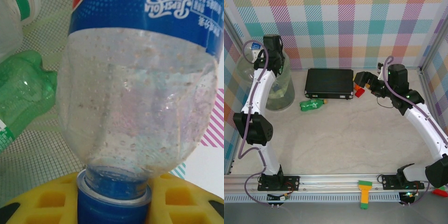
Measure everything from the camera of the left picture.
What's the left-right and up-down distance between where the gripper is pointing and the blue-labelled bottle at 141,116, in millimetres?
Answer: 9 millimeters to the right; 46 millimeters up
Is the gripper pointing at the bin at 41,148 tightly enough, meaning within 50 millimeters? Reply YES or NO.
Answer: NO
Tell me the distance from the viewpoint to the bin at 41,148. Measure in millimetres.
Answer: 177 millimeters
